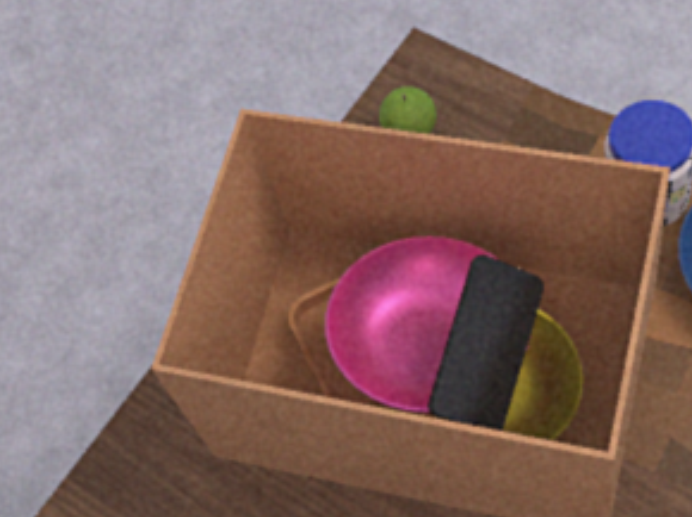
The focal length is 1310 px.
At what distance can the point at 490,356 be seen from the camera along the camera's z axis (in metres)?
1.13

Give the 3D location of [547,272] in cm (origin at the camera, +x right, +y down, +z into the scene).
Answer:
(20.0, 1.4, 130.7)

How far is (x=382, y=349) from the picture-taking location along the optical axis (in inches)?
47.67

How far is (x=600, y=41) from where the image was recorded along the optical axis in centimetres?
230.7

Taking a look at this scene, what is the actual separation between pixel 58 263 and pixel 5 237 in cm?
11.9

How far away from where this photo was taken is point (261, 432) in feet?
3.81

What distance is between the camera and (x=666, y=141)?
1228mm

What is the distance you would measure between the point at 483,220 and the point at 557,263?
0.310ft

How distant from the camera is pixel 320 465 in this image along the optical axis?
3.955 ft

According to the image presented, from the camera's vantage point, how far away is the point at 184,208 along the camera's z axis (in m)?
2.28

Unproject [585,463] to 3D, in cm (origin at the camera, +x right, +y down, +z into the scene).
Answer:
(18.5, 15.8, 100.9)

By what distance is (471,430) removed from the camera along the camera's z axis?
1.01 m
